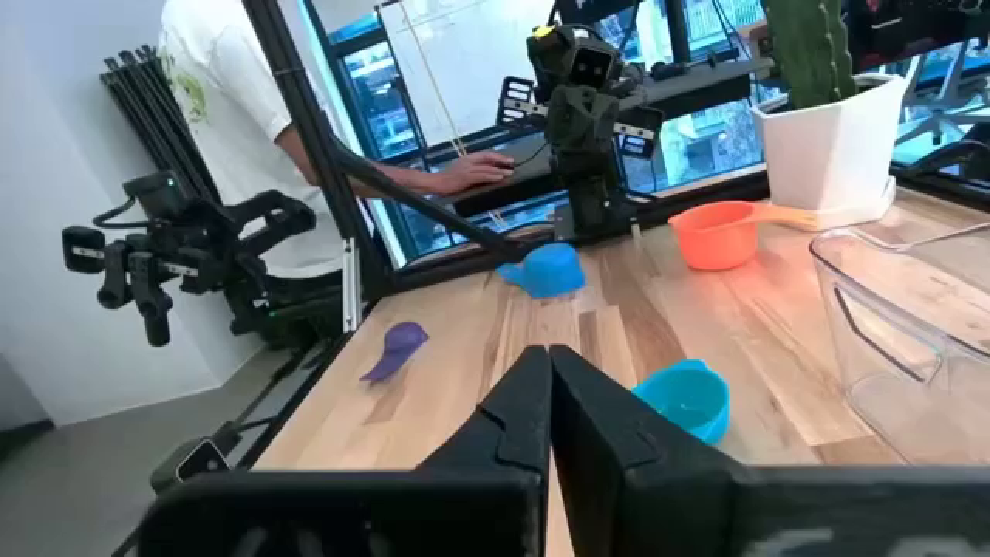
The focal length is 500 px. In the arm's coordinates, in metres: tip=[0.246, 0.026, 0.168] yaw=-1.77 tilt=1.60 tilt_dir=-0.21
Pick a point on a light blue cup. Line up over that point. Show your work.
Light blue cup: pixel (686, 392)
Where the gripper would land: below the image
Gap right in the image ≈ 0.073 m
Gap up in the image ≈ 0.205 m
Image right, in the arm's axes = (cos(yaw), sin(yaw)) = (cos(-1.77), sin(-1.77)) = (-0.198, -0.980)
Image up, in the arm's axes = (-sin(yaw), cos(yaw)) = (0.980, -0.198)
Move = gap right × image right + gap up × image up = 0.073 × (-0.198, -0.980) + 0.205 × (0.980, -0.198) = (0.186, -0.112) m
Target = tip + move = (0.246, 0.026) + (0.186, -0.112) = (0.432, -0.086) m
Distance to move = √(0.186² + (-0.112)²) = 0.217 m
Already lined up (within 0.02 m)? 0.217 ≥ 0.02, so no
